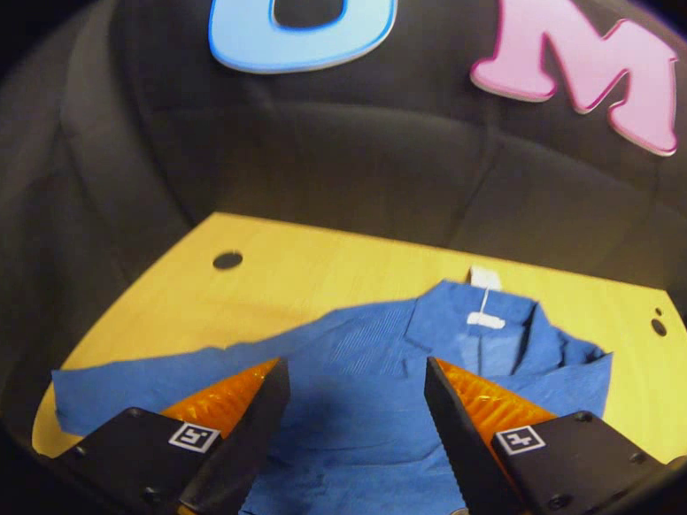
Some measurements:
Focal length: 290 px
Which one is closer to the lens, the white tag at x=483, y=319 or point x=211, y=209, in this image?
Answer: the white tag at x=483, y=319
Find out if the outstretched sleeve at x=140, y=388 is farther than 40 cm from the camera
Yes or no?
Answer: no
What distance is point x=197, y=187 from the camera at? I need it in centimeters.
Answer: about 56.7 cm
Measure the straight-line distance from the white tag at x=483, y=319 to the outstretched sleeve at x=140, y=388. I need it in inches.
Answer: about 18.6 in
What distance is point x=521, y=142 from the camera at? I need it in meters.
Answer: about 0.324 m
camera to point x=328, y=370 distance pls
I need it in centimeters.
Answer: about 30.6 cm
